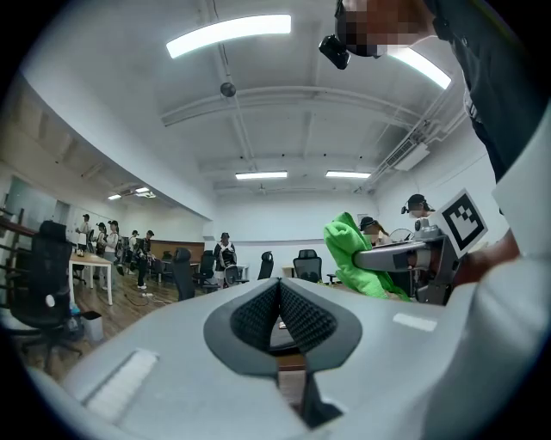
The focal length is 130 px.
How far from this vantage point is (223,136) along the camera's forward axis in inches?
92.65

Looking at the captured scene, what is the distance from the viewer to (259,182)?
12.521 ft

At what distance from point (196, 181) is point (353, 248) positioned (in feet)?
12.097

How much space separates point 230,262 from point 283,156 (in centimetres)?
273.0

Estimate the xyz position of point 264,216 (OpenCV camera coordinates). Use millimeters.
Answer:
(-366, 10, 4003)

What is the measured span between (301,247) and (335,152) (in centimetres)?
277.9

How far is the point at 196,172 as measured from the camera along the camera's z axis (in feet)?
9.710

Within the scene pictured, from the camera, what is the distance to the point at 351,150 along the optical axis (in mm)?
2703

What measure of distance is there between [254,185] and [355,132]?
9.828 feet

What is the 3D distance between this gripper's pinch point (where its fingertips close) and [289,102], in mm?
2409

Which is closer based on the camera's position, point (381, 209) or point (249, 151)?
point (249, 151)

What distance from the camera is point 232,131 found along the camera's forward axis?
2.258 m

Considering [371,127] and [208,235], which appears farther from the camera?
[208,235]

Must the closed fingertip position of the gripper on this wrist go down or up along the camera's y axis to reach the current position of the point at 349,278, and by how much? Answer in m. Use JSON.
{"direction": "down", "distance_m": 0.034}

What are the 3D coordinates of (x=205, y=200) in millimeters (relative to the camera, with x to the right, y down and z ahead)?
(-2037, -460, 3423)

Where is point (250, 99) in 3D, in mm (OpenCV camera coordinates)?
(-429, -1914, 1651)

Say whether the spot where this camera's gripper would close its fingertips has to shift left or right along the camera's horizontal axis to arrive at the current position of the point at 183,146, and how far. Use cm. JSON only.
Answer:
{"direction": "left", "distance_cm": 209.5}

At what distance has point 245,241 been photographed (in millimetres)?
3863

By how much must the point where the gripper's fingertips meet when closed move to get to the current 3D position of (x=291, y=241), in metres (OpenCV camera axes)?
(0.442, 0.712, 3.733)

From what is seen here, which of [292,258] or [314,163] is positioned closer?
[314,163]

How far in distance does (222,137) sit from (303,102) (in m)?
1.735

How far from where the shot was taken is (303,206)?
403.2cm

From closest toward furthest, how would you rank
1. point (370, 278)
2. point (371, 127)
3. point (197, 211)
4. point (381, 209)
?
point (370, 278) → point (371, 127) → point (197, 211) → point (381, 209)

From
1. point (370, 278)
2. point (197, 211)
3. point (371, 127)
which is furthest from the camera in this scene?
point (197, 211)

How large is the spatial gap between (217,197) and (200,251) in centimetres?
187.9

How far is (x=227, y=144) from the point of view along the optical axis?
2590 millimetres

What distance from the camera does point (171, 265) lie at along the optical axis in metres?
1.038
